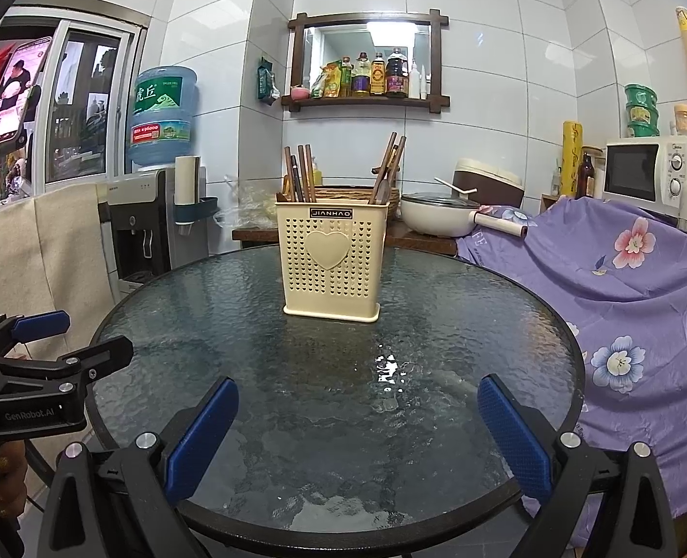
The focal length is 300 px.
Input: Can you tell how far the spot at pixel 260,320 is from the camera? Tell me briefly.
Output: From where the picture was taken, the spot at pixel 260,320 is about 0.405 m away.
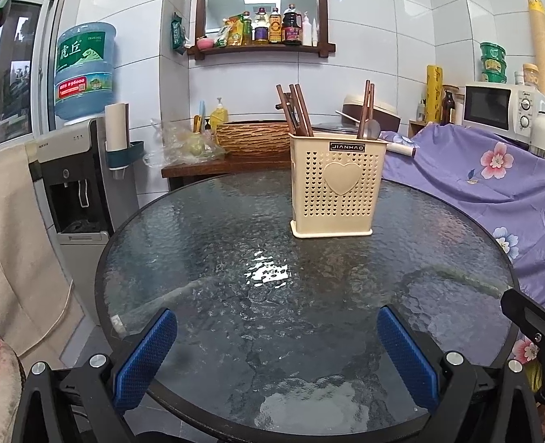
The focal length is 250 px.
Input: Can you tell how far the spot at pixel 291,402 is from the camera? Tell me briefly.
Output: From where the picture was taken, the spot at pixel 291,402 is about 0.153 m away.
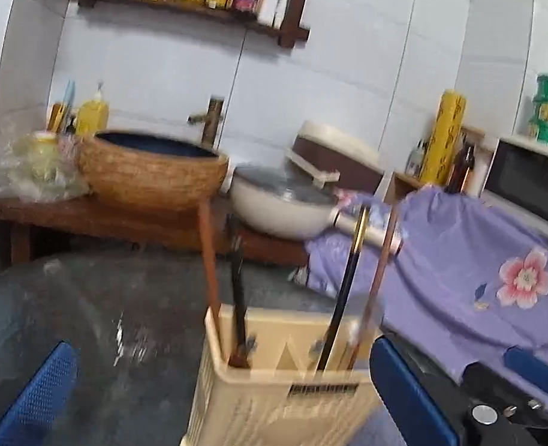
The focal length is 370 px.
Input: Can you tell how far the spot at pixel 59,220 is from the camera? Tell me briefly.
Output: From where the picture was taken, the spot at pixel 59,220 is about 0.700 m away.
